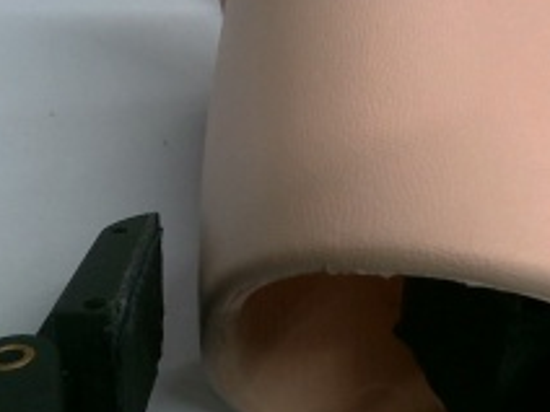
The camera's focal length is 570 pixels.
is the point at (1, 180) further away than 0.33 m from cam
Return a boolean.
False

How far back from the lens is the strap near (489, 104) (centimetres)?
6.7 cm

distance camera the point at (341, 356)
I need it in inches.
4.0 in

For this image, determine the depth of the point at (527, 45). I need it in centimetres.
7.1 cm

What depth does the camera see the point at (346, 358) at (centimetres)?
10.3 cm

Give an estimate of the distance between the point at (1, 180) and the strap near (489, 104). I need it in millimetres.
112 mm

